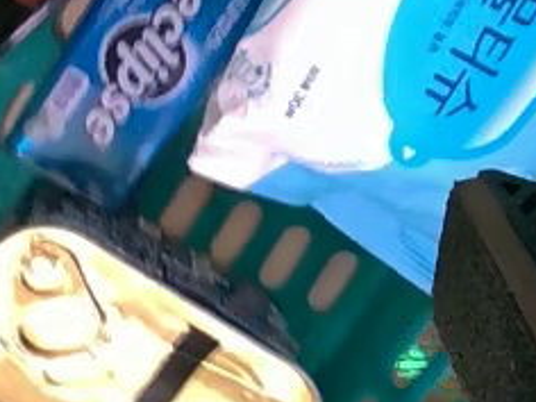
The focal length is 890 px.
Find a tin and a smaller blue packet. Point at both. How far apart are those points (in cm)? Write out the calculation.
Tin: at (176, 396), depth ≈ 23.2 cm
Smaller blue packet: at (171, 10), depth ≈ 22.9 cm
Offset across the image ≈ 10.1 cm
Depth offset = 23.2 − 22.9 = 0.3 cm
Total distance = √(offset across the image² + depth offset²) = √(10.1² + 0.3²) = 10.1 cm
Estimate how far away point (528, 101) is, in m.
0.211
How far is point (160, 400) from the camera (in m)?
0.232
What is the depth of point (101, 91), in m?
0.234
